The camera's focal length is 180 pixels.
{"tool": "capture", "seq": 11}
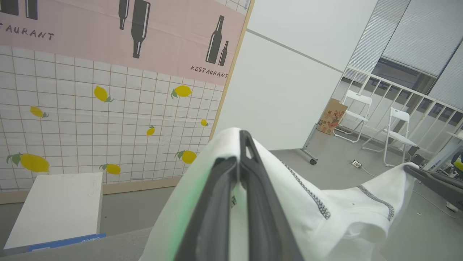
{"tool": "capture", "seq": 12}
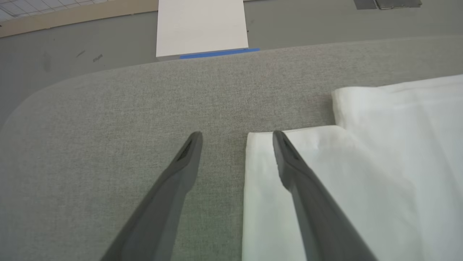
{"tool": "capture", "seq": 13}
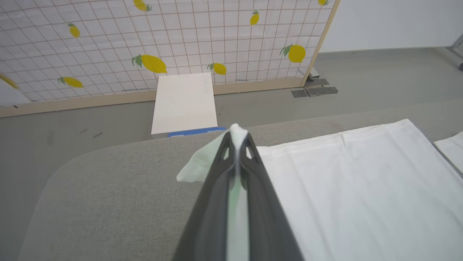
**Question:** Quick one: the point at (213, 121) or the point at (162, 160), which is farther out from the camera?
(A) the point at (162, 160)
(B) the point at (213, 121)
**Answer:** B

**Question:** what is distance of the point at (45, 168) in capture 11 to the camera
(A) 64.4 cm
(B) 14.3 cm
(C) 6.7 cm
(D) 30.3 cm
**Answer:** A

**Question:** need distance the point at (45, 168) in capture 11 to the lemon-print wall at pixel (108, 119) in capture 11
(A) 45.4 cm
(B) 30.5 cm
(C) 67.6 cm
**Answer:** B

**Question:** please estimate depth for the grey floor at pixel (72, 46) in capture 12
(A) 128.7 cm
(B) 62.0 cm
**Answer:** B

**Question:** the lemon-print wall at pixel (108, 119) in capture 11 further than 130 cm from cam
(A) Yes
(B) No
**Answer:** B

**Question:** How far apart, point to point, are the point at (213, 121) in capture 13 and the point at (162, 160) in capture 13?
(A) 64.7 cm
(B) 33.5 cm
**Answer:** B

